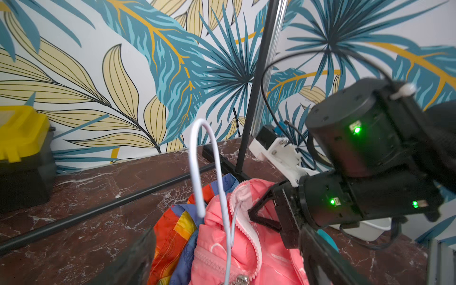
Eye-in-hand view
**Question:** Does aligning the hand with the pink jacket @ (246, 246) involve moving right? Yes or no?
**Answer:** Yes

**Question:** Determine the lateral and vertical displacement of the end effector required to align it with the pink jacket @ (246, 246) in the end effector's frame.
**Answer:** Right: 2.3 centimetres, then down: 10.2 centimetres

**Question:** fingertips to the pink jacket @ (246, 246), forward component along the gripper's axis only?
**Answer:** 5.4 centimetres

